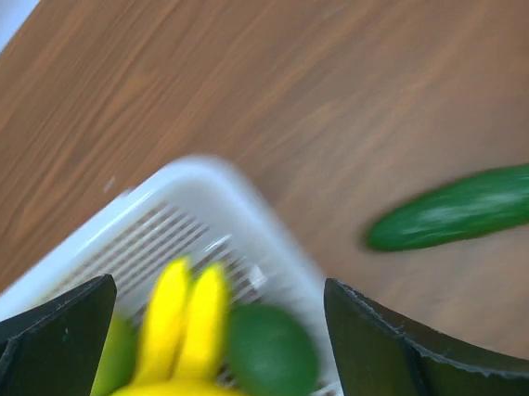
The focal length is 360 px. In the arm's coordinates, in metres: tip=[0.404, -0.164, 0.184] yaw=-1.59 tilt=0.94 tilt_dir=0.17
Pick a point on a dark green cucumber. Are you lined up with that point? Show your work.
Dark green cucumber: pixel (484, 203)
Where the gripper would land if lowered straight down: (264, 271)
Offset right in the image ≈ 0.155 m
Offset up in the image ≈ 0.048 m
Image right, in the arm's axes = (cos(yaw), sin(yaw)) = (cos(-1.59), sin(-1.59)) = (-0.019, -1.000)
Image up, in the arm's axes = (-sin(yaw), cos(yaw)) = (1.000, -0.019)
Move = offset right × image right + offset up × image up = 0.155 × (-0.019, -1.000) + 0.048 × (1.000, -0.019) = (0.045, -0.156) m
New position = tip + move = (0.404, -0.164) + (0.045, -0.156) = (0.449, -0.320) m
Distance to move = √(0.045² + (-0.156)²) = 0.162 m
Lined up (within 0.02 m)? 0.162 ≥ 0.02, so no
